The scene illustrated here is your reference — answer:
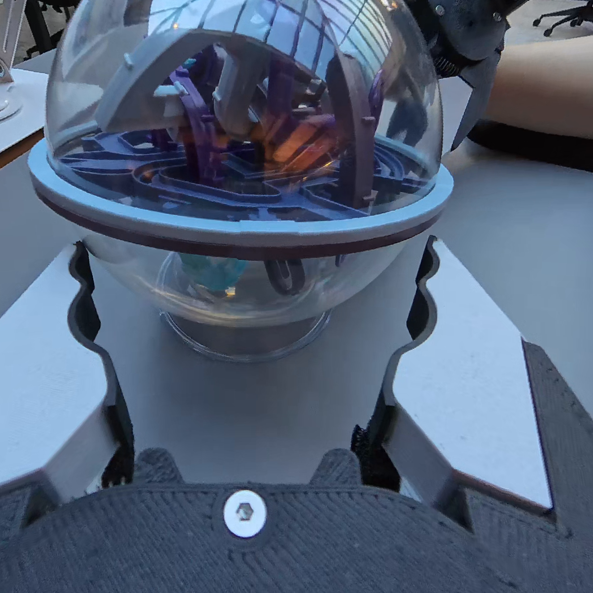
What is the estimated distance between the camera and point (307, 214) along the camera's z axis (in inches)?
3.89

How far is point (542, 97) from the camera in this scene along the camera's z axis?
1.056ft

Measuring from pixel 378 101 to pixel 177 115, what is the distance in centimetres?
5.8

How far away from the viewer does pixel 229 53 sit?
0.292 feet

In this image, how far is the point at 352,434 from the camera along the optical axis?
0.584 ft

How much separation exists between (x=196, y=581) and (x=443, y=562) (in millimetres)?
31

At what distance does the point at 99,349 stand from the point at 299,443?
0.386 feet

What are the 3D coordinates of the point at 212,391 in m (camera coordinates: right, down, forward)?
(-0.044, 0.046, 0.182)

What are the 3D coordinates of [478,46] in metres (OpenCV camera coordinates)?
(0.103, -0.145, 0.207)

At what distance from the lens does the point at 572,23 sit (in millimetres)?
3736

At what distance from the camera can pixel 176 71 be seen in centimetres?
8.9

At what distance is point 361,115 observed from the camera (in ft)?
0.332

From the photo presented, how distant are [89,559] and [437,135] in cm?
14.0

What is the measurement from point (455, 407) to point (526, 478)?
0.045ft

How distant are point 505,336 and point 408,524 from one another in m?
0.053

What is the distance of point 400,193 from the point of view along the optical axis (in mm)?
112

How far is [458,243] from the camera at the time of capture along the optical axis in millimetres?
274

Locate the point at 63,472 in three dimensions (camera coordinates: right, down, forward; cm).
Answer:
(-4.0, 3.0, 6.0)
